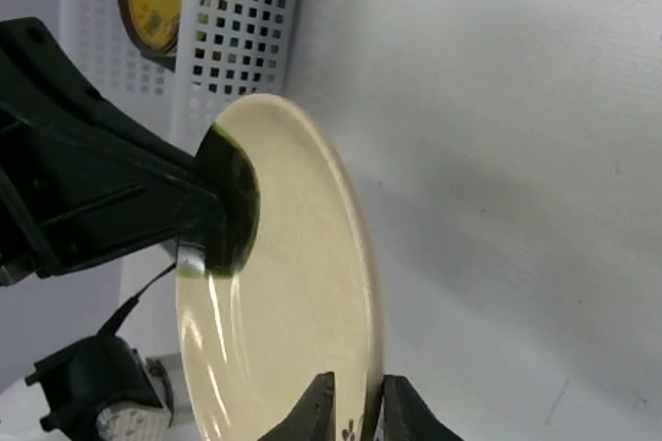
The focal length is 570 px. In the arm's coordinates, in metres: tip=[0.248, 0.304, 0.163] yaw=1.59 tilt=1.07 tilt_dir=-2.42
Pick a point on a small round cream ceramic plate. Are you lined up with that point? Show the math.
Small round cream ceramic plate: pixel (293, 317)
Where the gripper would land, going straight down: (642, 322)
Offset right in the image ≈ -0.060 m
Offset up in the image ≈ 0.011 m
Image right, in the arm's axes = (cos(yaw), sin(yaw)) = (cos(1.59), sin(1.59)) = (-0.019, 1.000)
Image up, in the arm's axes = (-sin(yaw), cos(yaw)) = (-1.000, -0.019)
Move = offset right * image right + offset up * image up = -0.060 * (-0.019, 1.000) + 0.011 * (-1.000, -0.019) = (-0.010, -0.060) m
Goal = tip + move = (0.248, 0.304) + (-0.010, -0.060) = (0.238, 0.244) m
Distance to move = sqrt((-0.010)^2 + (-0.060)^2) = 0.061 m
Lined up (within 0.02 m)? 0.061 >= 0.02, so no
